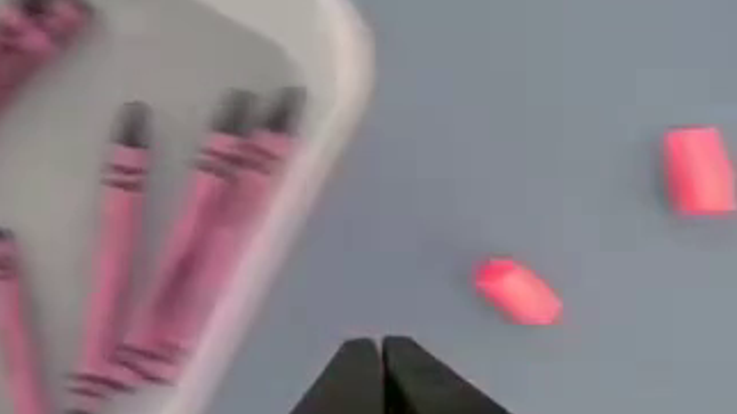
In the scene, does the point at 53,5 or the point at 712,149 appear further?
the point at 712,149

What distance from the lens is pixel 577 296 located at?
224 millimetres

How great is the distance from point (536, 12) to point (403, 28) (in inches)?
1.47

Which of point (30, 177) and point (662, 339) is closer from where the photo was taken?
point (30, 177)

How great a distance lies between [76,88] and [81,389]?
8.6cm

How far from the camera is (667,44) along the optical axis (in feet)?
0.726

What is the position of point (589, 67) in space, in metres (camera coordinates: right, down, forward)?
(0.062, -0.039, 0.220)

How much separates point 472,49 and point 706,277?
0.316ft

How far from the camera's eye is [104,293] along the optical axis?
20.3cm

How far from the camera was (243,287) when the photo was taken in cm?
21.3

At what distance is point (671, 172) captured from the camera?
0.224 m

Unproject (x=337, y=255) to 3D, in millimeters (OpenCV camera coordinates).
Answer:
(-9, 14, 215)

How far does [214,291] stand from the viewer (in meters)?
0.208

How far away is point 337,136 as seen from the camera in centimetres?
21.3

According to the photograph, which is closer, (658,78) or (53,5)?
(53,5)

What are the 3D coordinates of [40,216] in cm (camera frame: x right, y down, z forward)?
(-9.3, 0.2, 20.4)

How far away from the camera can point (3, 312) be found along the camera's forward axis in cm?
19.9

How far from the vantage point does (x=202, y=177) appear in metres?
0.206

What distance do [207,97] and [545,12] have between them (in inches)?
3.83

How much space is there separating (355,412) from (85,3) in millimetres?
163
